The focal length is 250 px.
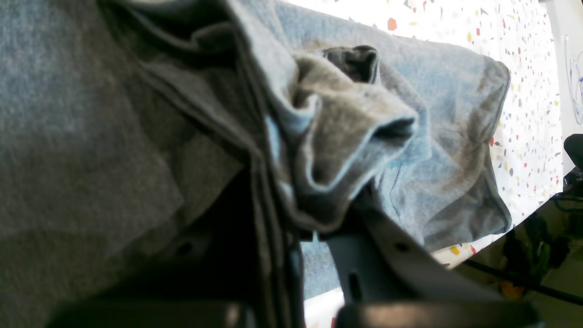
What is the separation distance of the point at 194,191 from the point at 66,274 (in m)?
0.07

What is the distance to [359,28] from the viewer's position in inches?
7.31

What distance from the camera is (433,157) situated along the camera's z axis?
22.9 cm

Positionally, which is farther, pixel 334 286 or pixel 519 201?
pixel 519 201

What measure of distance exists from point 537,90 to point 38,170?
626 millimetres

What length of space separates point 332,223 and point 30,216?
12.8cm

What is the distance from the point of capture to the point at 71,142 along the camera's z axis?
0.352 ft

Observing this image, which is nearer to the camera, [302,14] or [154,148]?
[154,148]

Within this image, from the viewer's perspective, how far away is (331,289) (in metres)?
0.19

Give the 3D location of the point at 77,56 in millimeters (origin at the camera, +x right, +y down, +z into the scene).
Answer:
(-96, -49, 107)

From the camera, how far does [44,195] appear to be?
0.11 metres

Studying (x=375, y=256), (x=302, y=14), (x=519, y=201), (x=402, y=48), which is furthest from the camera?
(x=519, y=201)

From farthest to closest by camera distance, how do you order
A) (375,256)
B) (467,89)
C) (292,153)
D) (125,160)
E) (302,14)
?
(467,89) → (302,14) → (125,160) → (292,153) → (375,256)

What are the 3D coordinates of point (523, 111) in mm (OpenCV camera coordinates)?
(360, -88, 386)

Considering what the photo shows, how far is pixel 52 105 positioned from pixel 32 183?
34 millimetres

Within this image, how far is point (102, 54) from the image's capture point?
110 millimetres

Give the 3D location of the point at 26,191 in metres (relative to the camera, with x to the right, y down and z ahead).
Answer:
(-0.115, 0.010, 0.103)

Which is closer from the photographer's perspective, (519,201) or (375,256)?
(375,256)

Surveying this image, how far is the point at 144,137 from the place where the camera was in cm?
11.8

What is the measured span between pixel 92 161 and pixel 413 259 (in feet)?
0.44

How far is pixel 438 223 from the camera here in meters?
0.26

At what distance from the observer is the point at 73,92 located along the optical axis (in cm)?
10.7

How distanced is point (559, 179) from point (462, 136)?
17.40 inches
